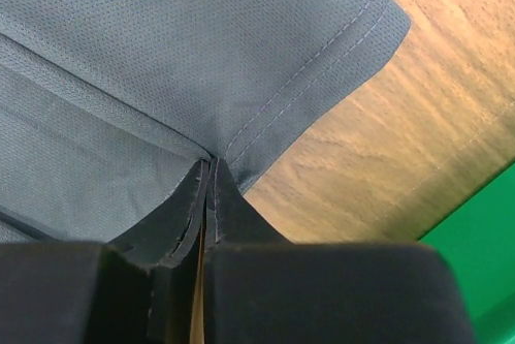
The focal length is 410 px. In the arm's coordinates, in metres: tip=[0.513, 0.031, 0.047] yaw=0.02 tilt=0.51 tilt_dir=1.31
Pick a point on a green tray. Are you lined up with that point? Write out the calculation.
Green tray: at (494, 241)
Going straight down, the gripper lands at: (207, 154)
Gap right in the image ≈ 0.113 m
Gap up in the image ≈ -0.036 m
Image right, in the arm's axes = (cos(yaw), sin(yaw)) = (cos(0.02), sin(0.02)) = (1.000, 0.020)
Image up, in the arm's axes = (-sin(yaw), cos(yaw)) = (-0.020, 1.000)
Move = gap right × image right + gap up × image up = 0.113 × (1.000, 0.020) + (-0.036) × (-0.020, 1.000) = (0.114, -0.034) m
New position = tip + move = (0.513, 0.031) + (0.114, -0.034) = (0.627, -0.003) m
Length of the move = √(0.114² + (-0.034)²) = 0.119 m
Lined up (within 0.02 m)? 0.119 ≥ 0.02, so no
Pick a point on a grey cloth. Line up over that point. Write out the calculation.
Grey cloth: at (109, 27)
Going straight down, the gripper lands at: (207, 154)
Gap right in the image ≈ -0.031 m
Gap up in the image ≈ 0.051 m
Image right, in the arm's axes = (cos(yaw), sin(yaw)) = (cos(0.02), sin(0.02)) = (1.000, 0.020)
Image up, in the arm's axes = (-sin(yaw), cos(yaw)) = (-0.020, 1.000)
Move = gap right × image right + gap up × image up = -0.031 × (1.000, 0.020) + 0.051 × (-0.020, 1.000) = (-0.032, 0.050) m
New position = tip + move = (0.513, 0.031) + (-0.032, 0.050) = (0.481, 0.081) m
Length of the move = √((-0.032)² + 0.050²) = 0.059 m
Lined up already (within 0.02 m)? 0.059 ≥ 0.02, so no
